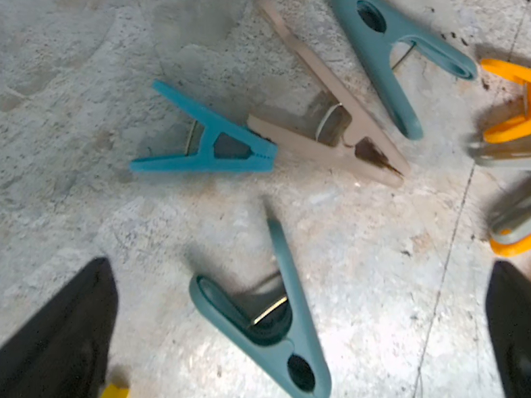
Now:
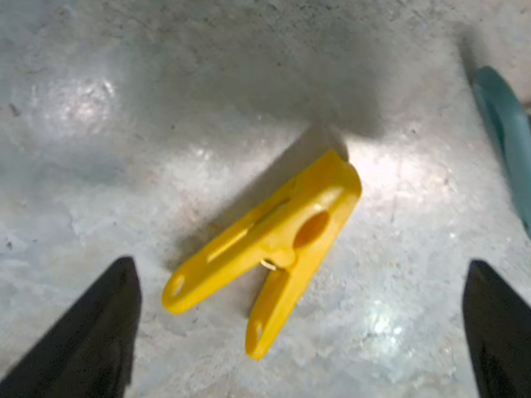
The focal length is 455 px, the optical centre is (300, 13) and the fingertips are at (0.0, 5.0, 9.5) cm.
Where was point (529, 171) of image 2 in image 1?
[250, 349]
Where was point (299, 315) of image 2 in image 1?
out of view
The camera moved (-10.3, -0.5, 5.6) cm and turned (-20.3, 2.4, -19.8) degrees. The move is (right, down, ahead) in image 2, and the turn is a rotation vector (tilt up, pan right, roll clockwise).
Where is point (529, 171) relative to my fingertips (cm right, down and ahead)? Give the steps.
Match in image 1: (250, 349)
Lens distortion: small
Without the rotation = (250, 349) rotated by (20.3, -2.4, 19.8) degrees = (170, 117)
Parallax in x = 170 - 529 = -359 px
Pixels from centre = 170 - 300 = -130 px
Depth = (focal length * move right - pixels from centre * move ahead) / parallax = (455 * (-10.3) - (-130) * 5.6) / (-359) = (-4686.5 - (-728)) / (-359) = -3958.5 / (-359) = 11.0 cm
Right of the camera ≈ 5.6 cm
Down from the camera ≈ 3.6 cm
From the fingertips = (right, down, depth) - fingertips = (5.6, 3.6, 11.0) - (0.0, 5.0, 9.5) = (5.6, -1.4, 1.5) cm
Would closing now pinch that exact spot? no
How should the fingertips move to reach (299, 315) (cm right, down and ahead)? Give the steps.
Match in image 1: out of view, so can't triangulate
Depth by eye ≈ 13.1 cm
Right of the camera ≈ 0.0 cm
Down from the camera ≈ 8.2 cm
From the fingertips = (right, down, depth) - fingertips = (0.0, 8.2, 13.1) - (0.0, 5.0, 9.5) = (0.0, 3.2, 3.6) cm
Would closing now pinch that exact spot? no
